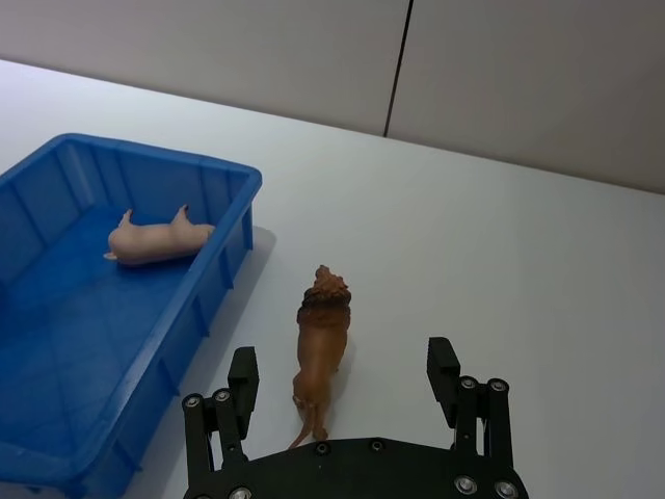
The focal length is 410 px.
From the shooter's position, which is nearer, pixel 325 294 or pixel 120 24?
pixel 325 294

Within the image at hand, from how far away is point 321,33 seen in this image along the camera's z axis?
48.1 cm

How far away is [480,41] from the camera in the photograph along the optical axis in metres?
0.443

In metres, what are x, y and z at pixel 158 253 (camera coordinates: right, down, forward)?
(-0.139, 0.002, 0.329)

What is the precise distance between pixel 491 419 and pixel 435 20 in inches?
17.15

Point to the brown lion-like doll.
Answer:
(320, 348)

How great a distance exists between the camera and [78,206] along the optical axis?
36.7 cm

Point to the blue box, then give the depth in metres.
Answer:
(62, 355), 0.281 metres

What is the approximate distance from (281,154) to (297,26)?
0.153 meters

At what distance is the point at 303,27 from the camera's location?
0.482 meters

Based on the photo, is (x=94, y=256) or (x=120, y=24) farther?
(x=120, y=24)

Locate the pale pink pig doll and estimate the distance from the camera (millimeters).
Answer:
(159, 242), 330 millimeters

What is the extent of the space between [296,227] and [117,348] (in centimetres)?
18.6

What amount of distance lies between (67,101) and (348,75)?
36.9 cm

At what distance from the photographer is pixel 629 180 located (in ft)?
1.647

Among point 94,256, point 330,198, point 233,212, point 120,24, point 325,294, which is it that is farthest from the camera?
point 120,24

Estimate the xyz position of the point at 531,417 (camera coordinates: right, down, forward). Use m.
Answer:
(0.137, 0.114, 0.278)

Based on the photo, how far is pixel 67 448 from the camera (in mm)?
239

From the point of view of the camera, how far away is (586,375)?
0.994 ft

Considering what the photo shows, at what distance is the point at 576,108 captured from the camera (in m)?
0.464
